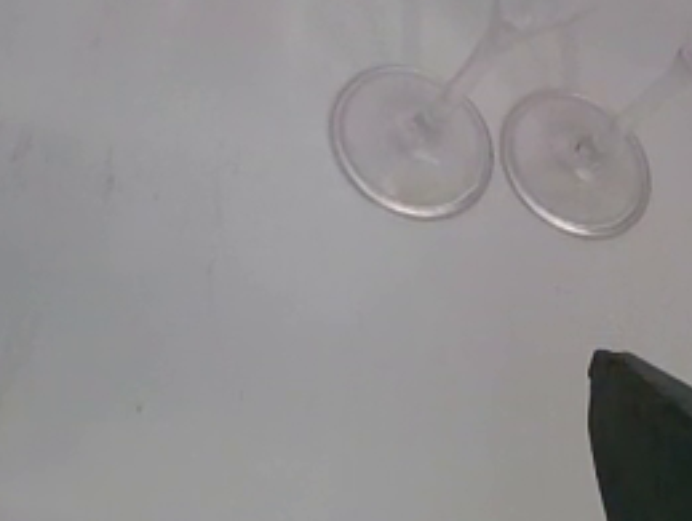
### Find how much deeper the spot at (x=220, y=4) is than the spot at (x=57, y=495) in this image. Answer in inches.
3.6

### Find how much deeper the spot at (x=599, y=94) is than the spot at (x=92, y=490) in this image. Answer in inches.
5.2

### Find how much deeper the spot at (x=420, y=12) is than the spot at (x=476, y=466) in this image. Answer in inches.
2.8

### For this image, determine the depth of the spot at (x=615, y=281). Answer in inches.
17.0

